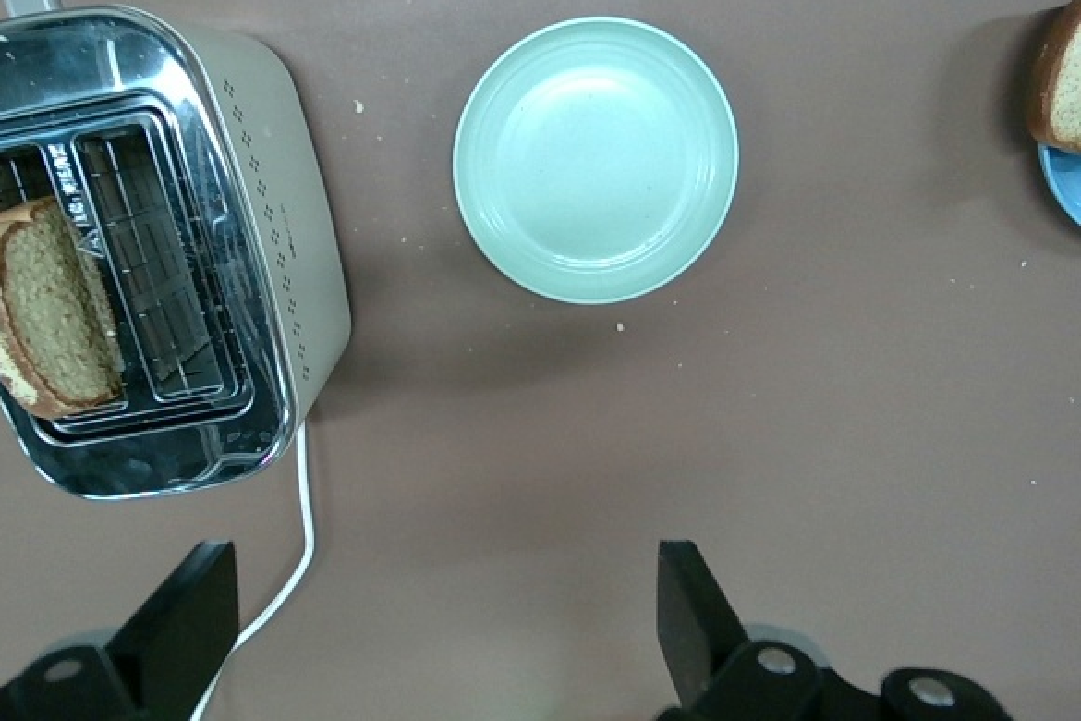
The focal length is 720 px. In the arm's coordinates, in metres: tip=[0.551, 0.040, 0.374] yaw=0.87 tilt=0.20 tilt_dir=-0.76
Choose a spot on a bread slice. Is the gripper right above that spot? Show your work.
Bread slice: pixel (36, 300)
Where the gripper would land: (485, 228)
Error right in the picture ≈ -0.209 m
Error up in the picture ≈ 0.009 m, after correcting for the viewing angle (in raw pixels, the point is below the landing spot)
Picture right, in the arm's axes = (cos(yaw), sin(yaw)) = (cos(0.87), sin(0.87)) = (0.645, 0.764)
Picture up, in the arm's axes = (-sin(yaw), cos(yaw)) = (-0.764, 0.645)
Move = error right × picture right + error up × picture up = -0.209 × (0.645, 0.764) + 0.009 × (-0.764, 0.645) = (-0.142, -0.154) m
Target = tip + move = (0.551, 0.040) + (-0.142, -0.154) = (0.409, -0.114) m
Length of the move = √((-0.142)² + (-0.154)²) = 0.209 m
Lined up (within 0.02 m)? 0.209 ≥ 0.02, so no
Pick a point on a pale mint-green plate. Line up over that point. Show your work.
Pale mint-green plate: pixel (597, 152)
Where the gripper would land: (485, 228)
Error right in the picture ≈ 0.082 m
Error up in the picture ≈ 0.052 m
Picture right, in the arm's axes = (cos(yaw), sin(yaw)) = (cos(0.87), sin(0.87)) = (0.645, 0.764)
Picture up, in the arm's axes = (-sin(yaw), cos(yaw)) = (-0.764, 0.645)
Move = error right × picture right + error up × picture up = 0.082 × (0.645, 0.764) + 0.052 × (-0.764, 0.645) = (0.013, 0.096) m
Target = tip + move = (0.551, 0.040) + (0.013, 0.096) = (0.564, 0.136) m
Length of the move = √(0.013² + 0.096²) = 0.097 m
Already lined up (within 0.02 m)? 0.097 ≥ 0.02, so no
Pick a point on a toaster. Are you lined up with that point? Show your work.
Toaster: pixel (163, 130)
Where the gripper would land: (485, 228)
Error right in the picture ≈ -0.147 m
Error up in the picture ≈ 0.086 m
Picture right, in the arm's axes = (cos(yaw), sin(yaw)) = (cos(0.87), sin(0.87)) = (0.645, 0.764)
Picture up, in the arm's axes = (-sin(yaw), cos(yaw)) = (-0.764, 0.645)
Move = error right × picture right + error up × picture up = -0.147 × (0.645, 0.764) + 0.086 × (-0.764, 0.645) = (-0.161, -0.057) m
Target = tip + move = (0.551, 0.040) + (-0.161, -0.057) = (0.390, -0.017) m
Length of the move = √((-0.161)² + (-0.057)²) = 0.171 m
Lined up (within 0.02 m)? 0.171 ≥ 0.02, so no
